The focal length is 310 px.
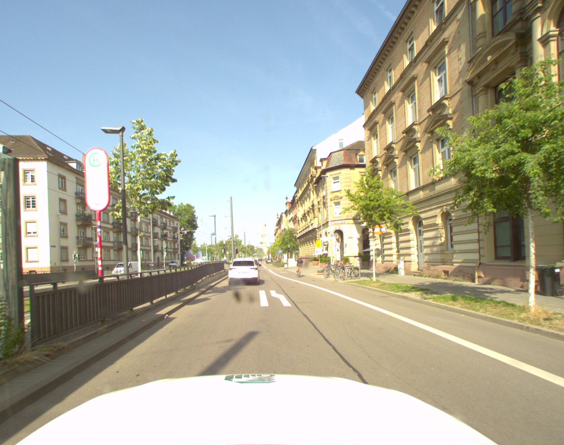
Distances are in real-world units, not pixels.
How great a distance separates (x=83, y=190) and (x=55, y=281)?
2372 millimetres

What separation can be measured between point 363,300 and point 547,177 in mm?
6030

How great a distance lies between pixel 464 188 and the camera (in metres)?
9.21

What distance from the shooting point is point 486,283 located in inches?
546

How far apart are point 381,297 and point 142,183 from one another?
9671 millimetres

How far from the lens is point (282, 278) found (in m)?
24.1

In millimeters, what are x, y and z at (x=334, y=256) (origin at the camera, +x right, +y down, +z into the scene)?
(6806, 4731, 42667)

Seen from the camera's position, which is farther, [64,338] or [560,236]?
[560,236]

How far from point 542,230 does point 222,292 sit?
470 inches

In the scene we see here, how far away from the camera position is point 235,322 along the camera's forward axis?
6946 mm

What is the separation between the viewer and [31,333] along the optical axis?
145 inches

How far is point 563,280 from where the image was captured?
405 inches

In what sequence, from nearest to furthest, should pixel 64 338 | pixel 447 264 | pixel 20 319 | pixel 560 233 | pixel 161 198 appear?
pixel 20 319, pixel 64 338, pixel 161 198, pixel 560 233, pixel 447 264

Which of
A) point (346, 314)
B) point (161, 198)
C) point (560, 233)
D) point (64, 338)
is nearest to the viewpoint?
point (64, 338)

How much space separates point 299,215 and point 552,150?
65.5m

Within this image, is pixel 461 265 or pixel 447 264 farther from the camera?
pixel 447 264

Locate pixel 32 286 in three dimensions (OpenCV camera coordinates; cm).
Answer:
(-346, 85, 381)

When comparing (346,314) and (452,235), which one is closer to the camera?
(346,314)

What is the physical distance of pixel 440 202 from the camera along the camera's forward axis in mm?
17584

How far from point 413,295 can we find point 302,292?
172 inches

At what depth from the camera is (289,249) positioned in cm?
4805

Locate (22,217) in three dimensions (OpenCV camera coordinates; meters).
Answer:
(-3.57, -0.07, 3.87)

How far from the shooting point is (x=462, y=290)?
1244cm
